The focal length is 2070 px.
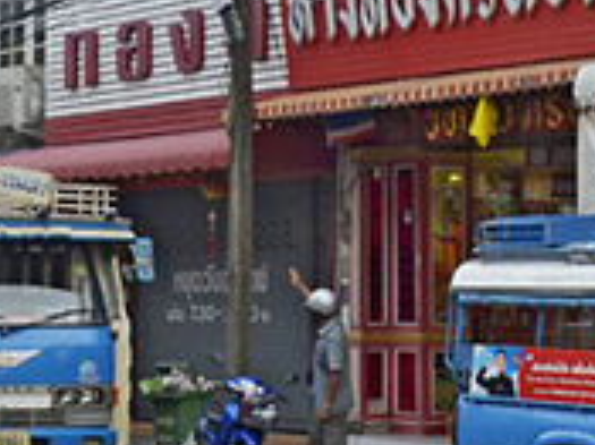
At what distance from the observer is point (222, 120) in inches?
940

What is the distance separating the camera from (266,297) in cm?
2444

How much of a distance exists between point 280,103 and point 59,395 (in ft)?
22.2

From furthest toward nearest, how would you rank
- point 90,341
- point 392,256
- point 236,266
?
point 392,256
point 236,266
point 90,341

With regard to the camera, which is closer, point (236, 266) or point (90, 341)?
point (90, 341)

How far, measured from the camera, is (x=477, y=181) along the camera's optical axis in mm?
22416

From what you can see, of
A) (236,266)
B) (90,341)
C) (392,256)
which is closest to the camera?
(90,341)

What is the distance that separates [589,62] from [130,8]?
8637mm

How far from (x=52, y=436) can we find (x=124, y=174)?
28.4ft

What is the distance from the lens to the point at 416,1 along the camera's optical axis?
20445mm

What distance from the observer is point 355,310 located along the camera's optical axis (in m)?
22.8

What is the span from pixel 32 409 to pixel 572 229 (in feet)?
16.4

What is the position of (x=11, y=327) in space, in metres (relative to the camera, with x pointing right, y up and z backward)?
(-2.24, -0.83, -16.18)

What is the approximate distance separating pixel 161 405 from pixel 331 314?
2602 millimetres

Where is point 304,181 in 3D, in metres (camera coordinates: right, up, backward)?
(0.08, 0.47, -23.85)

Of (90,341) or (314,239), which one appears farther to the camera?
(314,239)

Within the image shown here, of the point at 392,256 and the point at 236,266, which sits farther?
the point at 392,256

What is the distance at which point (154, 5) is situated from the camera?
2523cm

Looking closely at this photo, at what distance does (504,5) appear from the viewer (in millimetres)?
19521

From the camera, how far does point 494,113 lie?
19.9 metres

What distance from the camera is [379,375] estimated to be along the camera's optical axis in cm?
2301

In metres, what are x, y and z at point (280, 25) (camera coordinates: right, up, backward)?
(-0.19, 2.17, -22.82)

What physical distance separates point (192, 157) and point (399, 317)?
304 cm
